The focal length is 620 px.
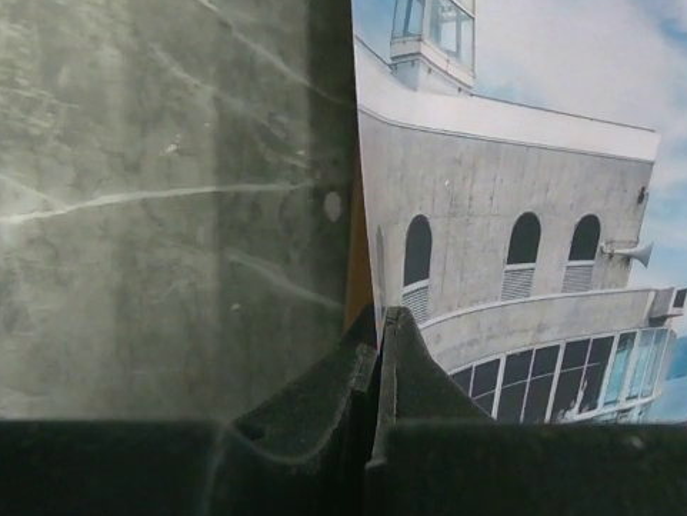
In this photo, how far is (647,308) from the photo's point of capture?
26.4 centimetres

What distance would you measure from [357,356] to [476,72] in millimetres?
109

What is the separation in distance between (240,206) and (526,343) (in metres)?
0.123

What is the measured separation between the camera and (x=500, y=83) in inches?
7.37

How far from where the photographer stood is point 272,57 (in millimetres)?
156

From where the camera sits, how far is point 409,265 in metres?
0.186

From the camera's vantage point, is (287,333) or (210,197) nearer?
(210,197)

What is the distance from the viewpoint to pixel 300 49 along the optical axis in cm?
15.8

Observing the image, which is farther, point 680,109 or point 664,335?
point 664,335

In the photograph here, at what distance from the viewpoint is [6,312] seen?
14.4cm

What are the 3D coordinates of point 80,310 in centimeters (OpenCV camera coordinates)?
(-6.1, 1.2, 15.1)

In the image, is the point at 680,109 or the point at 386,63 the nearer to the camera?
the point at 386,63

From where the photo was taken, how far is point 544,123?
201 mm

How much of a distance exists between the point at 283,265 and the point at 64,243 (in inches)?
2.12

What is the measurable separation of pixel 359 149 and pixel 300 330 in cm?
5.5

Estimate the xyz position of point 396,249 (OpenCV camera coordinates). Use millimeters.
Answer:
(16, -3, 183)

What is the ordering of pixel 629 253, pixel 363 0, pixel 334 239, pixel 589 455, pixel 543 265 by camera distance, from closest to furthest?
pixel 589 455 → pixel 363 0 → pixel 334 239 → pixel 543 265 → pixel 629 253

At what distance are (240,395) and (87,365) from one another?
0.136 ft

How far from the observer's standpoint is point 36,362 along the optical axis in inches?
5.90

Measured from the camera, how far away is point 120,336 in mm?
158

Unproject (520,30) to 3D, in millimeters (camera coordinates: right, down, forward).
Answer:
(55, -70, 185)

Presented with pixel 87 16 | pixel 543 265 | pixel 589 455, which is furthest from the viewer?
pixel 543 265
